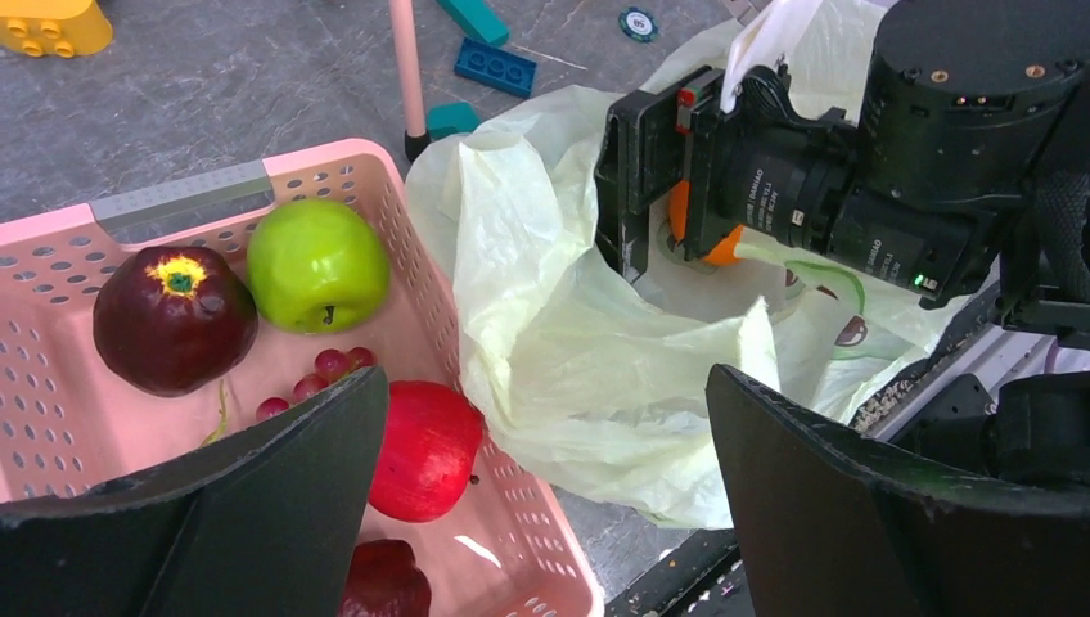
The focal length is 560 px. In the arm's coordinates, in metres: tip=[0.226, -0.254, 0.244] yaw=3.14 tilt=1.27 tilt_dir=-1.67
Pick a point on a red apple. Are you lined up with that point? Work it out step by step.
Red apple: pixel (424, 450)
Spot straight below the gripper: (461, 451)
Error right in the image ≈ -0.019 m
Error up in the image ≈ -0.001 m
Image right, in the arm's axes = (cos(yaw), sin(yaw)) = (cos(3.14), sin(3.14)) = (-1.000, 0.002)
Image up, in the arm's axes = (-sin(yaw), cos(yaw)) = (-0.002, -1.000)
Move = error right · image right + error up · image up = -0.019 · (-1.000, 0.002) + (-0.001) · (-0.002, -1.000) = (0.019, 0.001) m
Goal = tip + move = (0.226, -0.254) + (0.019, 0.001) = (0.245, -0.253) m
Distance to move = √(0.019² + 0.001²) = 0.019 m
Lined up (within 0.02 m)? 0.019 < 0.02, so yes
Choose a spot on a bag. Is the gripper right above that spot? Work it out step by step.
Bag: pixel (579, 347)
Spot straight below the gripper: (461, 451)
Error right in the image ≈ 0.039 m
Error up in the image ≈ 0.037 m
Image right, in the arm's axes = (cos(yaw), sin(yaw)) = (cos(3.14), sin(3.14)) = (-1.000, 0.002)
Image up, in the arm's axes = (-sin(yaw), cos(yaw)) = (-0.002, -1.000)
Move = error right · image right + error up · image up = 0.039 · (-1.000, 0.002) + 0.037 · (-0.002, -1.000) = (-0.039, -0.037) m
Goal = tip + move = (0.226, -0.254) + (-0.039, -0.037) = (0.187, -0.291) m
Distance to move = √((-0.039)² + (-0.037)²) = 0.054 m
Lined up (within 0.02 m)? 0.054 ≥ 0.02, so no
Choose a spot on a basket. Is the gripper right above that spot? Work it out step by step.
Basket: pixel (180, 206)
Spot straight below the gripper: (461, 451)
Error right in the image ≈ -0.150 m
Error up in the image ≈ 0.115 m
Image right, in the arm's axes = (cos(yaw), sin(yaw)) = (cos(3.14), sin(3.14)) = (-1.000, 0.002)
Image up, in the arm's axes = (-sin(yaw), cos(yaw)) = (-0.002, -1.000)
Move = error right · image right + error up · image up = -0.150 · (-1.000, 0.002) + 0.115 · (-0.002, -1.000) = (0.150, -0.115) m
Goal = tip + move = (0.226, -0.254) + (0.150, -0.115) = (0.376, -0.369) m
Distance to move = √(0.150² + (-0.115)²) = 0.189 m
Lined up (within 0.02 m)? 0.189 ≥ 0.02, so no
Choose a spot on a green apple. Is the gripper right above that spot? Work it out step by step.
Green apple: pixel (318, 264)
Spot straight below the gripper: (461, 451)
Error right in the image ≈ -0.082 m
Error up in the image ≈ 0.093 m
Image right, in the arm's axes = (cos(yaw), sin(yaw)) = (cos(3.14), sin(3.14)) = (-1.000, 0.002)
Image up, in the arm's axes = (-sin(yaw), cos(yaw)) = (-0.002, -1.000)
Move = error right · image right + error up · image up = -0.082 · (-1.000, 0.002) + 0.093 · (-0.002, -1.000) = (0.082, -0.093) m
Goal = tip + move = (0.226, -0.254) + (0.082, -0.093) = (0.308, -0.347) m
Distance to move = √(0.082² + (-0.093)²) = 0.124 m
Lined up (within 0.02 m)? 0.124 ≥ 0.02, so no
